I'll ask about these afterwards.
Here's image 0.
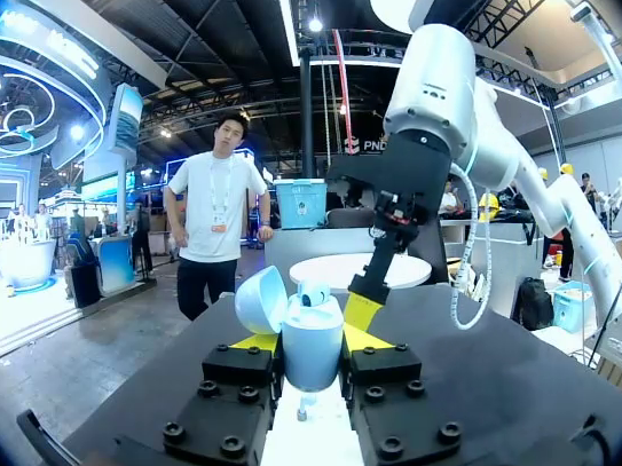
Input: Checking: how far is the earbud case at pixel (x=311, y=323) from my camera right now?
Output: ~0.09 meters
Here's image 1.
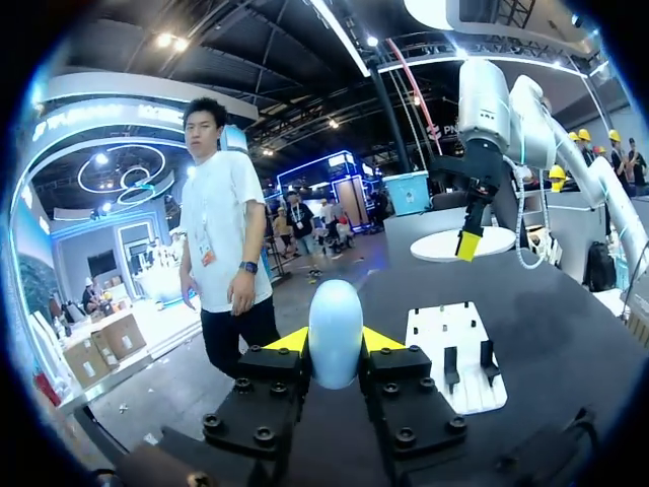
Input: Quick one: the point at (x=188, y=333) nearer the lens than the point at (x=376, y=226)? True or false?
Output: true
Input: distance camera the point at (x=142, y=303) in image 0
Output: ~2.26 meters
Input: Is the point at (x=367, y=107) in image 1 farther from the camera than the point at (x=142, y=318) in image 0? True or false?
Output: true
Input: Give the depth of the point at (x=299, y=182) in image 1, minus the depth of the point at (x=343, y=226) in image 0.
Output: 4.88 meters
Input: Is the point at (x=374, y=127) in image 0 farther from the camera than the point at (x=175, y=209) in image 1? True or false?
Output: true
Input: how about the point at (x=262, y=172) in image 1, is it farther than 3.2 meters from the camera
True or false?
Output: true
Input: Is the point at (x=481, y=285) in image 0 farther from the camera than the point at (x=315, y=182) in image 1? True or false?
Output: false
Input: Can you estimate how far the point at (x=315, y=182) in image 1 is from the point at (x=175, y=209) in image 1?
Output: ~4.03 meters
